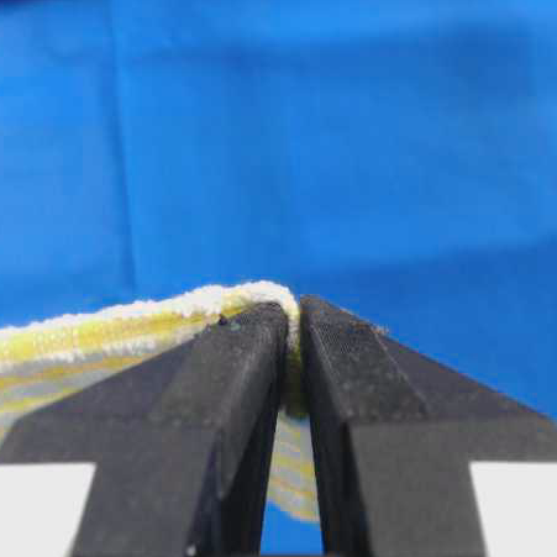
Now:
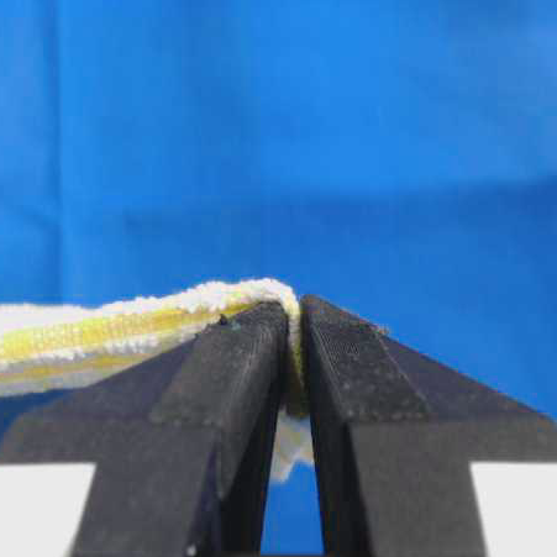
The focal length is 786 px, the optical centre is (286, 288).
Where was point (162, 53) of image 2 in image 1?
[205, 145]
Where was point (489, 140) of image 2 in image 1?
[490, 200]
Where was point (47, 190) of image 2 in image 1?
[118, 271]
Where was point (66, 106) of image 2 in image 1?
[127, 197]
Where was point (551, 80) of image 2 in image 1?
[541, 143]
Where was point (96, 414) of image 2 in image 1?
on the gripper
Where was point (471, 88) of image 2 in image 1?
[471, 155]
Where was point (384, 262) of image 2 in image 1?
[404, 314]
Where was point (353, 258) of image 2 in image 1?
[378, 312]
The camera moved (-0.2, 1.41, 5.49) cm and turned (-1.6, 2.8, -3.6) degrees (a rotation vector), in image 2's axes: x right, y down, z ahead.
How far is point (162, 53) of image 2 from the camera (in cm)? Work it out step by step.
In image 1: (205, 145)
Lens distortion: small
Without the rotation = (205, 145) rotated by (1.6, -2.8, 3.6) degrees = (175, 115)
Shift in y = 115 − 53 = 62 px
Pixels from centre = 115 − 288 = -173 px
Depth = (focal length × move down − pixels from centre × move ahead) ÷ shift = (786 × 1.41 − (-173) × 5.49) ÷ 62 = (1108.26 − (-949.77)) ÷ 62 = 2058.03 ÷ 62 = 33.2 cm
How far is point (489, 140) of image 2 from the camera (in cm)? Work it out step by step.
In image 1: (490, 200)
Lens distortion: small
Without the rotation = (490, 200) rotated by (1.6, -2.8, 3.6) degrees = (456, 191)
Shift in y = 191 − 140 = 51 px
Pixels from centre = 191 − 288 = -97 px
Depth = (focal length × move down − pixels from centre × move ahead) ÷ shift = (786 × 1.41 − (-97) × 5.49) ÷ 51 = (1108.26 − (-532.53)) ÷ 51 = 1640.79 ÷ 51 = 32.2 cm
